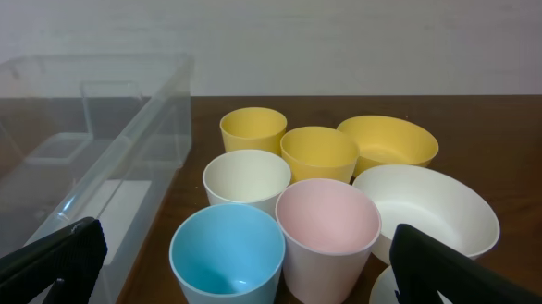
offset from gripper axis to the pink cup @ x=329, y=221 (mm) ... 74 right; 104 down
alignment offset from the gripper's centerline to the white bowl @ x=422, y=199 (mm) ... 192 right; 124 down
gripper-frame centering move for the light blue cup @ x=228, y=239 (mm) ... 12 left; 107 down
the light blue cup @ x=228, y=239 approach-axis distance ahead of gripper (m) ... 0.115
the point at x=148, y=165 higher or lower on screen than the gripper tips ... higher
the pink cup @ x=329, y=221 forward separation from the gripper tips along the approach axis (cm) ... 13.5
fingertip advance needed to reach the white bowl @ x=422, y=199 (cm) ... 19.5
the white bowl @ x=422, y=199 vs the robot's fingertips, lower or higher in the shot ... higher
